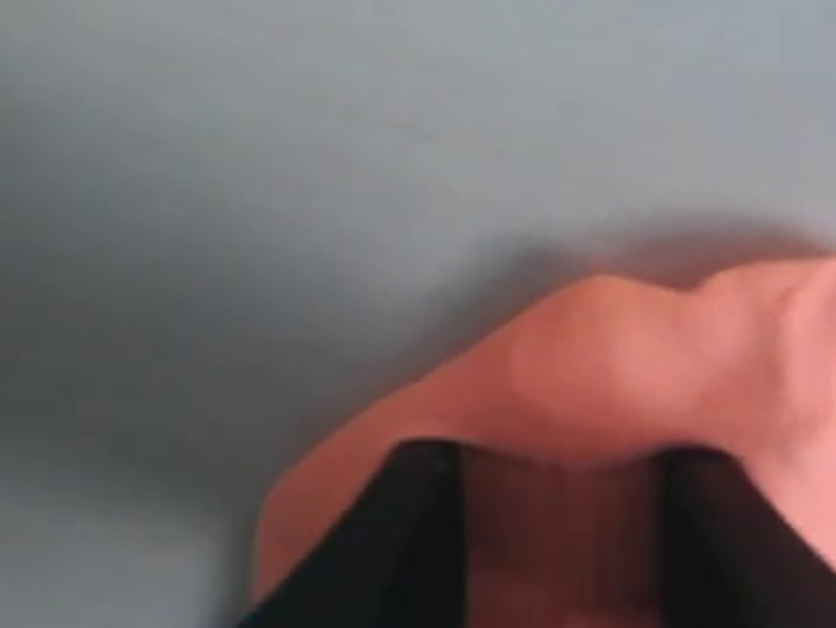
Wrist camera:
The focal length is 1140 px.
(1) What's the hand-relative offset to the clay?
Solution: 2.1 centimeters right, 2.3 centimeters up, 0.8 centimeters back
